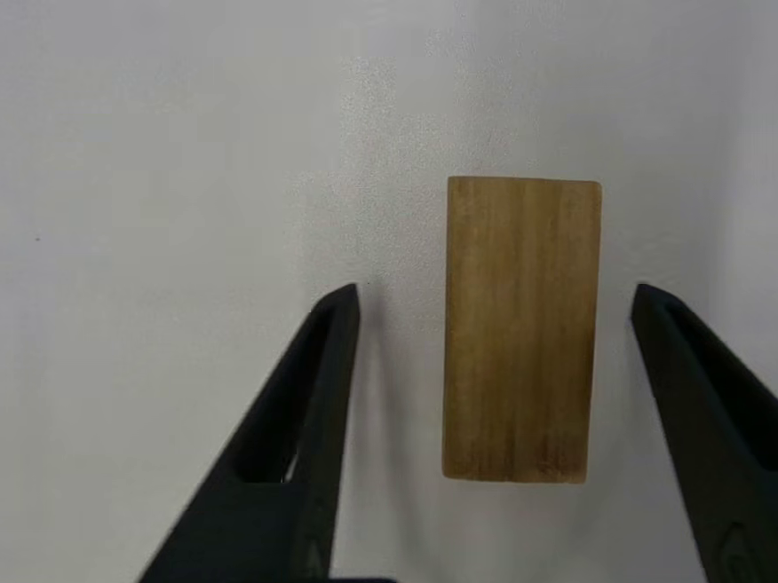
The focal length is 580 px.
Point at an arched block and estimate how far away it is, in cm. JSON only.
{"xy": [519, 328], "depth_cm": 10.6}
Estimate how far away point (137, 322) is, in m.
0.136
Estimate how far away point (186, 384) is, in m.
0.138
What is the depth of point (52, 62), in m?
0.127
